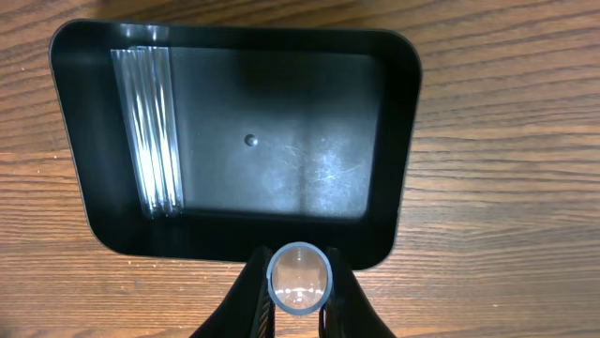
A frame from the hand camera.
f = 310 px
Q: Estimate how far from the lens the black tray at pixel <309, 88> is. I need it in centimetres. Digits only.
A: 19.3
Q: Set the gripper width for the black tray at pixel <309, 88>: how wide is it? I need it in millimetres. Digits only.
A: 131
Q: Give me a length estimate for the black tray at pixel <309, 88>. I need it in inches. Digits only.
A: 7.3
